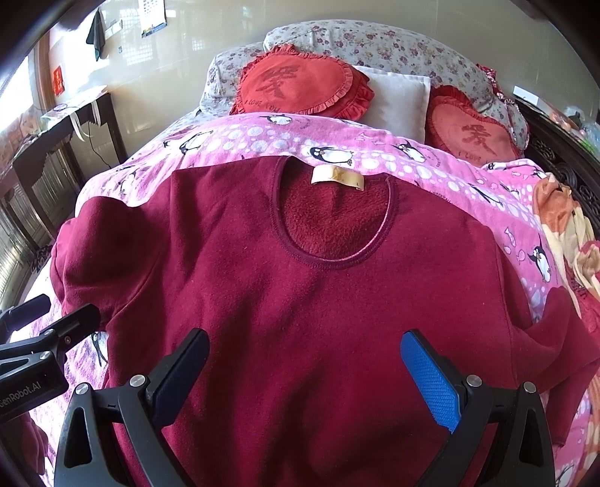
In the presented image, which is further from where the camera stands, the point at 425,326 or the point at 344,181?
the point at 344,181

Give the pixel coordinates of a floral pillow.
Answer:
(375,49)

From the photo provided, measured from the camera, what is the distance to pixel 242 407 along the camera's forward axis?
13.8 centimetres

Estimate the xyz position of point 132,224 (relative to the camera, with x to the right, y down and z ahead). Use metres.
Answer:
(-0.171, -0.043, 0.185)

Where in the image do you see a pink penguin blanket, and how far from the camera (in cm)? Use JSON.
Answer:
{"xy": [375, 165], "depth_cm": 22.3}

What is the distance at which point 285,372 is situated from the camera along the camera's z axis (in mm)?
151

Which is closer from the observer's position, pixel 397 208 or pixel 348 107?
pixel 397 208

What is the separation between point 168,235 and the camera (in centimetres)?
19.3

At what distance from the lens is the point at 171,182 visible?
196 mm

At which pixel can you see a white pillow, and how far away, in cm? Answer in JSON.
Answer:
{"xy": [397, 97], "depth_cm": 49.4}

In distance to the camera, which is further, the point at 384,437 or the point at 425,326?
the point at 425,326

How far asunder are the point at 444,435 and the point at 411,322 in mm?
87

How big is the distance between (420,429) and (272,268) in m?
0.161

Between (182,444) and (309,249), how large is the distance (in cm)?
18.1

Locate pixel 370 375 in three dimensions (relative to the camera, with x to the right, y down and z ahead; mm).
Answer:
(47, 74, 140)

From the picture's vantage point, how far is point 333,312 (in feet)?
0.550

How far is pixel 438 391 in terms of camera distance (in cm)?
6.8

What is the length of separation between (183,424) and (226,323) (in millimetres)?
85

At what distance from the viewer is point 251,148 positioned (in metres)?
0.241

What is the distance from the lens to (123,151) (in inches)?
45.78
